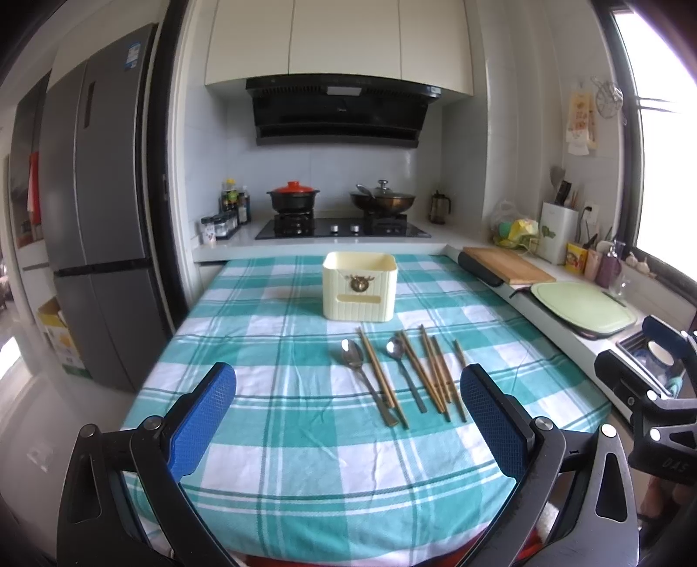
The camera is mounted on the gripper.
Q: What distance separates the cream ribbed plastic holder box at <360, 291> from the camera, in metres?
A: I'd say 0.578 metres.
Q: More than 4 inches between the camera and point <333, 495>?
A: yes
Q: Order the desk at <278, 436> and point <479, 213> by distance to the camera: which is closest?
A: The desk at <278, 436> is closest.
